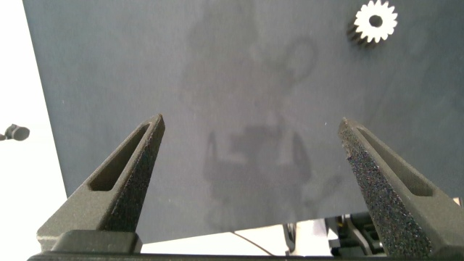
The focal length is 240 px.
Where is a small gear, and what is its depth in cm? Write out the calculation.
Pixel: (375, 22)
Edges: (356, 17), (393, 28)
Span in pixels = sqrt((393 - 356)**2 + (28 - 17)**2) = 39 px
Real span ~ 4.0 cm
Depth = focal length * real span / span in pixels = 240 * 4.0 / 39 = 24.6 cm
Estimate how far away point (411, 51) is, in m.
0.27
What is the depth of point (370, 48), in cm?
27.5
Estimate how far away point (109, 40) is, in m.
0.31
